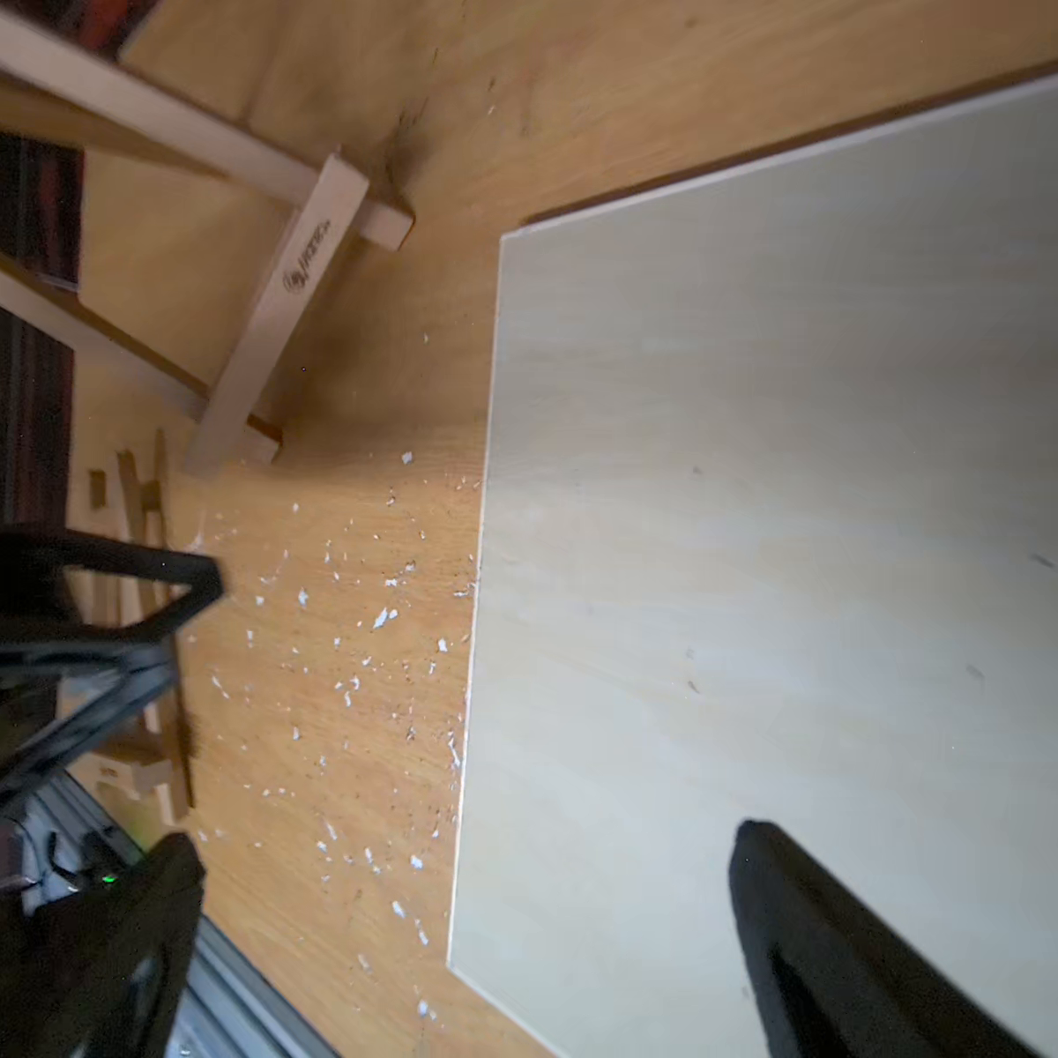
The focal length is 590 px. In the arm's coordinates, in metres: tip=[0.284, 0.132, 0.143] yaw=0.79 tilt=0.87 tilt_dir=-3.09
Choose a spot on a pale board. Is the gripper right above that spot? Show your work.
Pale board: at (888, 541)
Where the gripper would land: (732, 722)
Error right in the image ≈ 0.043 m
Error up in the image ≈ 0.053 m
Image right, in the arm's axes = (cos(yaw), sin(yaw)) = (cos(0.79), sin(0.79)) = (0.704, 0.710)
Image up, in the arm's axes = (-sin(yaw), cos(yaw)) = (-0.710, 0.704)
Move = error right × image right + error up × image up = 0.043 × (0.704, 0.710) + 0.053 × (-0.710, 0.704) = (-0.007, 0.068) m
Target = tip + move = (0.284, 0.132) + (-0.007, 0.068) = (0.277, 0.200) m
Distance to move = √((-0.007)² + 0.068²) = 0.068 m
Lined up (within 0.02 m)? 0.068 ≥ 0.02, so no
